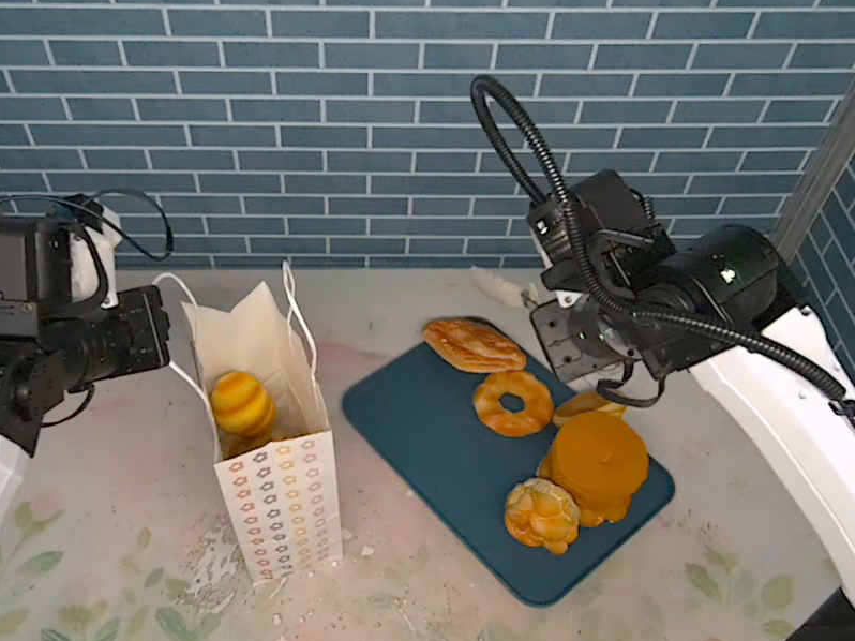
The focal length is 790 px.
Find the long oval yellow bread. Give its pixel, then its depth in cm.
(243, 412), 89.7 cm
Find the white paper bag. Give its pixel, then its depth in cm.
(272, 447), 72.9 cm
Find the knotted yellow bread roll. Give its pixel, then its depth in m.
(541, 512), 0.893 m
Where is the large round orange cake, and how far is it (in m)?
(601, 459), 0.923 m
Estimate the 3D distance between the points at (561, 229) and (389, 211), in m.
0.684
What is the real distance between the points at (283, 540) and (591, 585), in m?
0.367
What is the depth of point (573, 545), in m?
0.916
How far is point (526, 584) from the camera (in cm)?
90.9
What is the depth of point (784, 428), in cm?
45.1
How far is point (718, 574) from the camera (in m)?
0.934
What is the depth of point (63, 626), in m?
0.889
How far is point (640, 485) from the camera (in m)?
0.915
